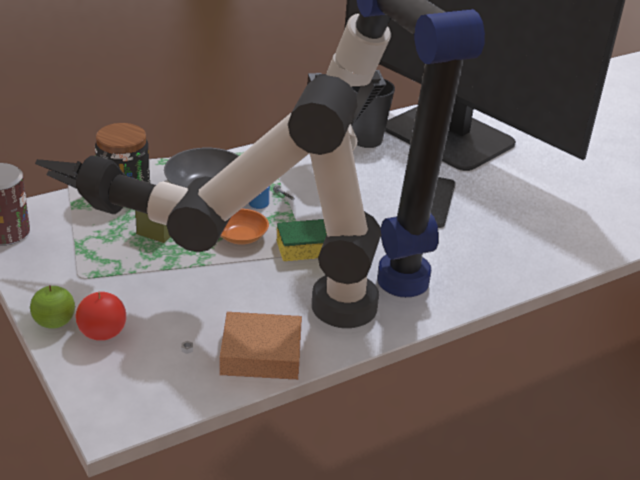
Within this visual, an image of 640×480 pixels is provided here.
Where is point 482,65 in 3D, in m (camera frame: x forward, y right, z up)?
(1.773, 0.292, 0.314)

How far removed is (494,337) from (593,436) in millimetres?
400

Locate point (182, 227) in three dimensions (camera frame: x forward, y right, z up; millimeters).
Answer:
(1349, -188, 17)

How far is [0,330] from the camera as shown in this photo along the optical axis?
2.588m

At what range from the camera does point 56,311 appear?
4.452 feet

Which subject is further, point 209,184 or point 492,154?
point 492,154

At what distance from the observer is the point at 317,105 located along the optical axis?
1236 mm

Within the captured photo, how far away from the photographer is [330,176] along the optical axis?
1.305 meters

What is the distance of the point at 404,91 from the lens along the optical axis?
384.0 cm

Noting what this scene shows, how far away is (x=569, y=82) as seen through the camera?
5.429 feet

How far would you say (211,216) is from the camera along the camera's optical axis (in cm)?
133.1

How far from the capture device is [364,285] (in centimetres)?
142.1

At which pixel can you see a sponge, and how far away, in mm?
(300,239), 1534 mm

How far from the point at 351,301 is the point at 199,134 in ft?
7.087

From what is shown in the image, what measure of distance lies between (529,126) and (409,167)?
1.511 ft

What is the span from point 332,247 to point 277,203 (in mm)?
342

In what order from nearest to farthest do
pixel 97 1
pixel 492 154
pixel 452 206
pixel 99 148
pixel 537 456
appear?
1. pixel 99 148
2. pixel 452 206
3. pixel 492 154
4. pixel 537 456
5. pixel 97 1

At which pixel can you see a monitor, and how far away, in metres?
[518, 75], 1.725 metres

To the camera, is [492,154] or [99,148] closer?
[99,148]
